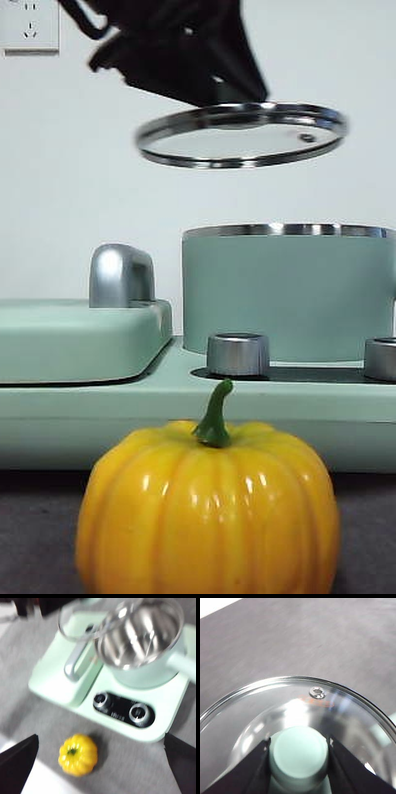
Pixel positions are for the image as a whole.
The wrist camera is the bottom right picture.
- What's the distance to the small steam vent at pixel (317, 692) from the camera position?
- 176 millimeters
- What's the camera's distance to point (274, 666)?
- 485 millimeters
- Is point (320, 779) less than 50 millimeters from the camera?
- no
